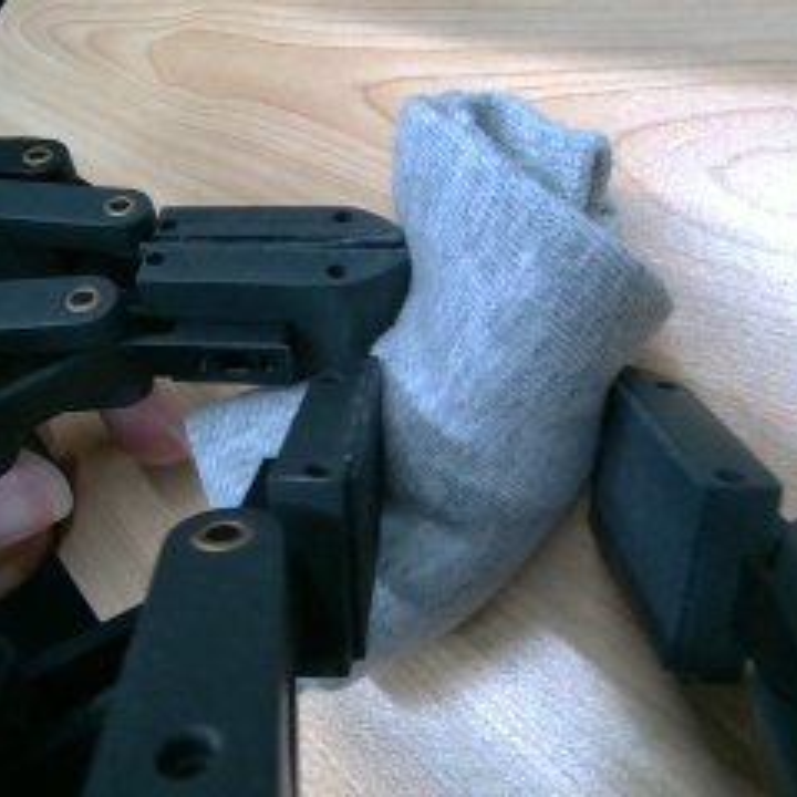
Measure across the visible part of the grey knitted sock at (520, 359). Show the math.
Real size: about 5.9 cm
Edge pixels: (516, 566), (526, 104)
Size in the image = sqrt((526 - 516)^2 + (566 - 104)^2) = 462 px
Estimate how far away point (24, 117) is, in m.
0.30
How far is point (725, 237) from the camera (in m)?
0.12
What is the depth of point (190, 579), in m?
0.06
